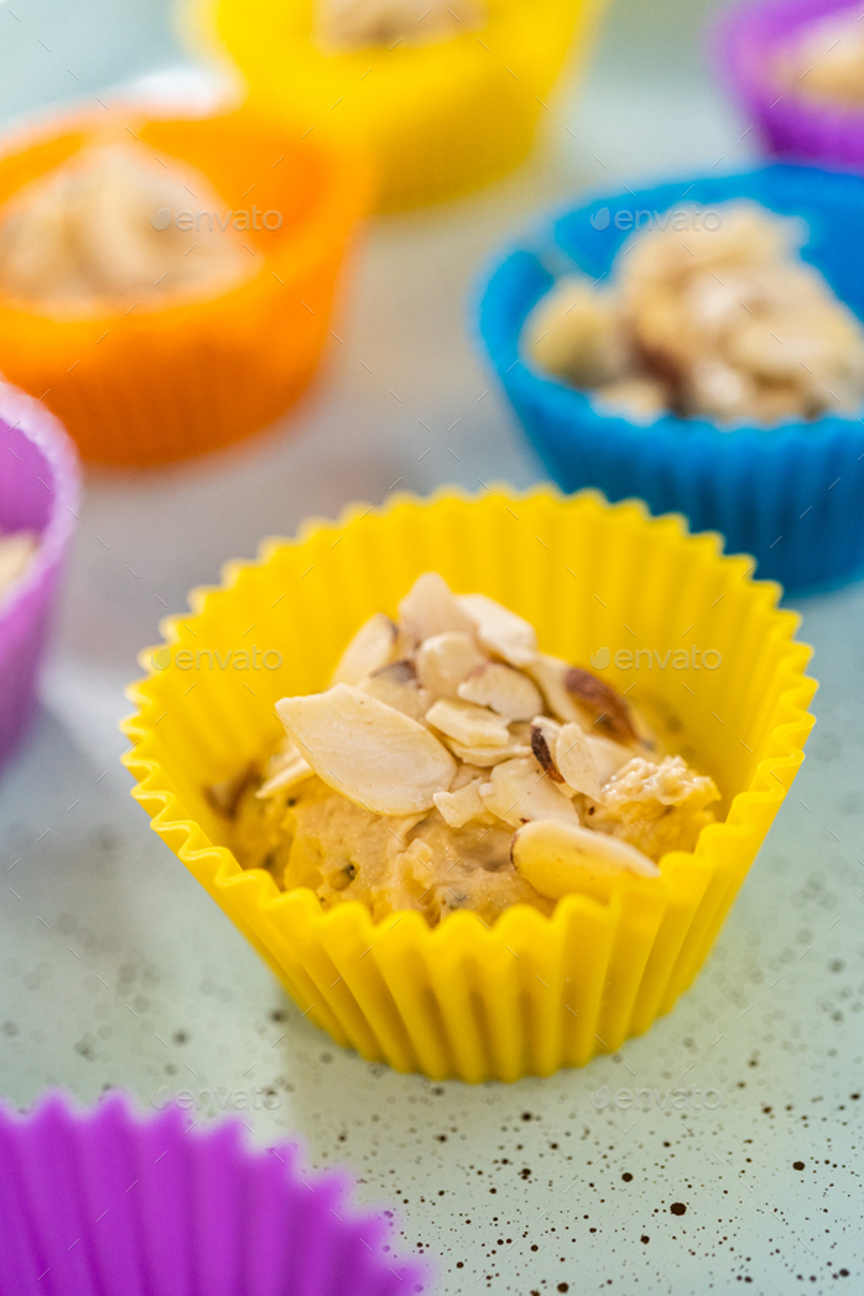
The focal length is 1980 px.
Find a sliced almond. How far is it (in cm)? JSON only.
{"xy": [368, 750], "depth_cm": 19.0}
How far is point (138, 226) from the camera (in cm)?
27.6
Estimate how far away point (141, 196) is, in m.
0.277
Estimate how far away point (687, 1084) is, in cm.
19.4
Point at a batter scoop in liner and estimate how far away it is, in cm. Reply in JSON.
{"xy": [459, 771], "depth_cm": 19.3}
